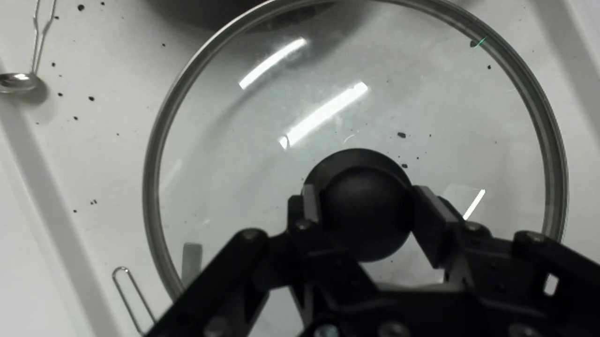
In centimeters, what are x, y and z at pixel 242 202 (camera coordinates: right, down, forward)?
(-5.0, 2.8, 29.5)

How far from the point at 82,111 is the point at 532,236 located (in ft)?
1.09

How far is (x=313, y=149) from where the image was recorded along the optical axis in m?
0.29

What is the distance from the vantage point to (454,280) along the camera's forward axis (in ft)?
0.40

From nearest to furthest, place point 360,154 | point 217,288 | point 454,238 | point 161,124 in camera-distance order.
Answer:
point 217,288 < point 454,238 < point 360,154 < point 161,124

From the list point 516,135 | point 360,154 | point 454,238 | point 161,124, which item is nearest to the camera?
point 454,238

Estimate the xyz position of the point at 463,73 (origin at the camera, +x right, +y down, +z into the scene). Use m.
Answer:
(0.134, -0.079, 0.284)

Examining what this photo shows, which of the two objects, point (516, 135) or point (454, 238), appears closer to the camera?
point (454, 238)

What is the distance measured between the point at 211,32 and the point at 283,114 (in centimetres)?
9.2

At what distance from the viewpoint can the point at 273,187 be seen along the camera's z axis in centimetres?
29.4

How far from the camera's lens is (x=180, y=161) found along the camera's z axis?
296 mm

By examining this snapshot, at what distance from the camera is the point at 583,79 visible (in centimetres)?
27.2

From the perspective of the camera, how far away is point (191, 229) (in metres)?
0.30

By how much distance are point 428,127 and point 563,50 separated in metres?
0.12

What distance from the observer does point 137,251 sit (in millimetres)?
299

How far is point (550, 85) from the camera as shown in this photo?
27.9cm

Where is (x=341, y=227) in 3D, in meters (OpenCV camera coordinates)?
(0.021, 0.030, 0.178)

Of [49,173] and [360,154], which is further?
[49,173]

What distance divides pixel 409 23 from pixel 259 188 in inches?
7.33

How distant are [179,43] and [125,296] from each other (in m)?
0.22

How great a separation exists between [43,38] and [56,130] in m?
0.08

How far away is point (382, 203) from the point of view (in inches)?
6.93

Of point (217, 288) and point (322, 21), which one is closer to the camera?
point (217, 288)
